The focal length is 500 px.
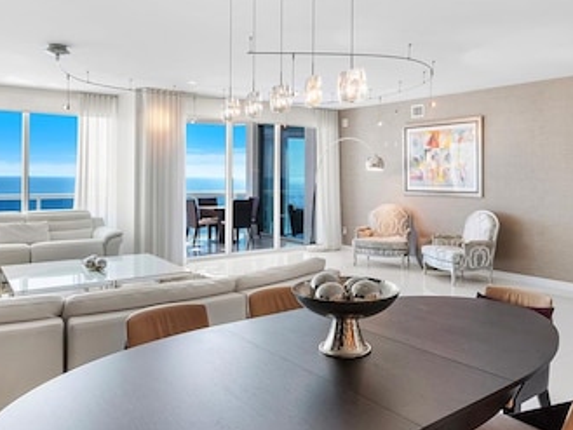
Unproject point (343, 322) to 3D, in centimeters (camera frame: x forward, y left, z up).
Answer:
(183, -22, -39)

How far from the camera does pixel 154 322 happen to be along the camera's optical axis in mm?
2455

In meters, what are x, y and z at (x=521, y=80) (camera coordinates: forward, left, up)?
(6.23, -3.08, 1.75)

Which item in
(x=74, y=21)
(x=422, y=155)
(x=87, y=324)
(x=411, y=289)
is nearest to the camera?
(x=87, y=324)

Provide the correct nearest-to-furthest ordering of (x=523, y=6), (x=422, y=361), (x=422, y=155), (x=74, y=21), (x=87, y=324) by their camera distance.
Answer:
(x=422, y=361), (x=87, y=324), (x=523, y=6), (x=74, y=21), (x=422, y=155)

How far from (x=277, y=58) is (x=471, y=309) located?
12.4 ft

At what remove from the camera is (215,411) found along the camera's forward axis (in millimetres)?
1398

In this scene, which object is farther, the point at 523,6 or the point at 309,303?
the point at 523,6

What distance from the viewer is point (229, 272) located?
759 centimetres

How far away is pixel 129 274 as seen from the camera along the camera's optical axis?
5217 millimetres

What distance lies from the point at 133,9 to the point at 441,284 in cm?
483

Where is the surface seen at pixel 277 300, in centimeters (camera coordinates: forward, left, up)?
(285, 4, -47)

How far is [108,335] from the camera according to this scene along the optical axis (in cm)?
296

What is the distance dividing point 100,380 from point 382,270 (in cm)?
629

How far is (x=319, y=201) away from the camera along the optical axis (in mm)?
9335

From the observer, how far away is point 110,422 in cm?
136

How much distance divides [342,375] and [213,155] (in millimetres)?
7523

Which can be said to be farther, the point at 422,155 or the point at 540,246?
the point at 422,155

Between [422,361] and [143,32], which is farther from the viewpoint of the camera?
[143,32]

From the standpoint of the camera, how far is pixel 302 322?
7.29 ft

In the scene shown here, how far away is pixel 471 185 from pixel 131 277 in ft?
15.8

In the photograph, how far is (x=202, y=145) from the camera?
349 inches

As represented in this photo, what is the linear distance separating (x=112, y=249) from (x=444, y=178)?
4.90 m
